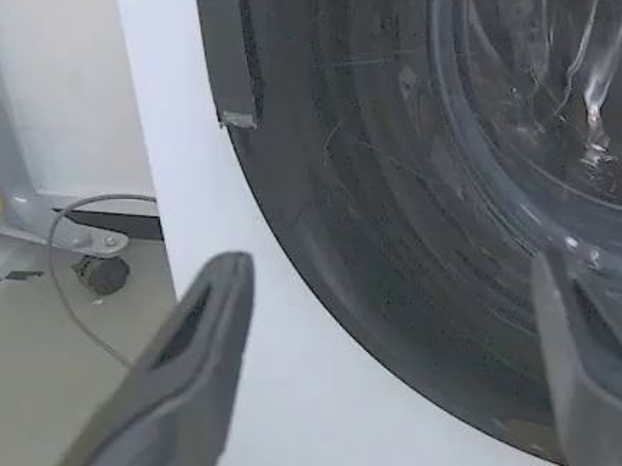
### For this image, is the white washing machine at (155, 19) less than 7 in away from the camera?
(A) Yes (B) No
(B)

### Not the pixel distance, the real one: how far is point (282, 381) from the white washing machine at (155, 19)?
(A) 9.0 in (B) 13.1 in
(A)

### In this image, which is closer: point (235, 51) or point (511, 411)?
(A) point (235, 51) (B) point (511, 411)
(A)

### Of the two, point (110, 87) and point (422, 322), which one is farther back?
(A) point (422, 322) (B) point (110, 87)
(B)

### Quick one: depth of point (282, 381)?
(A) 73.5 in (B) 17.8 in (C) 36.2 in
(B)

### What depth would a depth sensor at the camera report for point (384, 209)?
(A) 7.1 in (B) 3.6 in (C) 13.9 in
(C)

### How much distance lies between point (511, 411) and point (235, 51), point to point?
(A) 9.1 in (B) 4.9 in
(A)

